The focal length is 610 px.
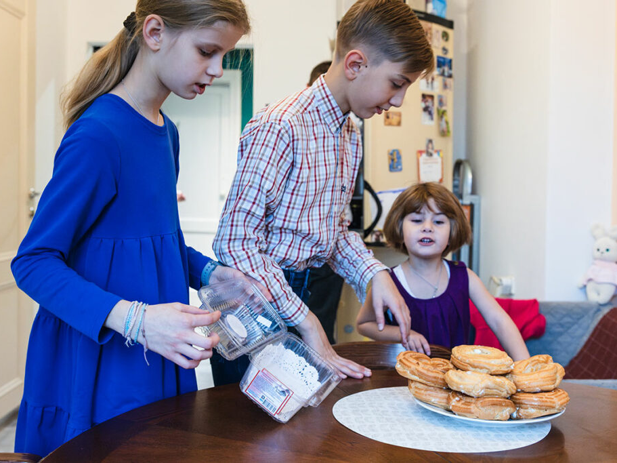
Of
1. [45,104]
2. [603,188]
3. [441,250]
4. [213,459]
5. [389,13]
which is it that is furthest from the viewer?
[45,104]

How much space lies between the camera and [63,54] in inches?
155

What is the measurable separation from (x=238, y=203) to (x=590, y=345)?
178cm

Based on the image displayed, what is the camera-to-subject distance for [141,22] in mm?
1086

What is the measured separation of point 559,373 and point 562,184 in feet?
6.30

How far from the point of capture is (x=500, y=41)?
3599 mm

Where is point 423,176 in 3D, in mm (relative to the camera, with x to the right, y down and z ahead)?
(719, -342, 3796)

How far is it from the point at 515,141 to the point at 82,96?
263 cm

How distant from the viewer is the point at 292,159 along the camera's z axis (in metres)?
1.33

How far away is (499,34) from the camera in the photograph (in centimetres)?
362

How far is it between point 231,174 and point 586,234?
3358mm

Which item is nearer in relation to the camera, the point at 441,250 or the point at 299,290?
the point at 299,290

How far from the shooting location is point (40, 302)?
3.12 feet

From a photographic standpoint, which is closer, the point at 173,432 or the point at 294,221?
the point at 173,432

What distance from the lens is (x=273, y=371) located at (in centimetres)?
97

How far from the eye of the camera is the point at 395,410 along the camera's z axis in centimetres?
106

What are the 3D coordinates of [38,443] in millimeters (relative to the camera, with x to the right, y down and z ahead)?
(-457, 358, 1036)

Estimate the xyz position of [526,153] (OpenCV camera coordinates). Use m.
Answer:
(1.09, -0.39, 3.04)

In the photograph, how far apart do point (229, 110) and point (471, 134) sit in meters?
2.22

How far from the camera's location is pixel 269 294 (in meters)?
1.20

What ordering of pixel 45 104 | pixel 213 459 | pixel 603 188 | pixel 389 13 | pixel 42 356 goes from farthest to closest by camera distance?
pixel 45 104
pixel 603 188
pixel 389 13
pixel 42 356
pixel 213 459

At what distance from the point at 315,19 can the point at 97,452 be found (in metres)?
3.61

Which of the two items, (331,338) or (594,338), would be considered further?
(331,338)
